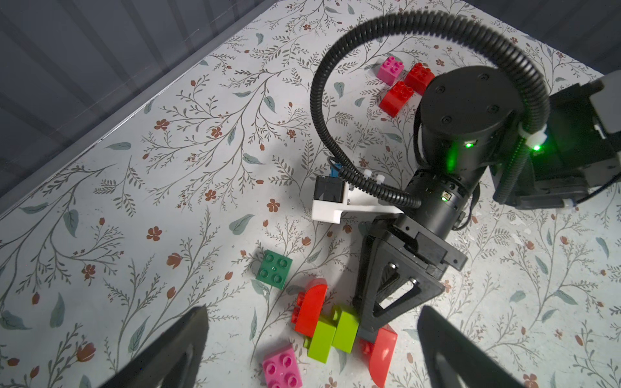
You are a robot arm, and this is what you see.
How wide should I open the fingers to get around the dark green brick located at [272, 272]? Answer: 31 mm
how far between the pink brick located at [391, 69] and the dark green brick located at [272, 272] Answer: 350 mm
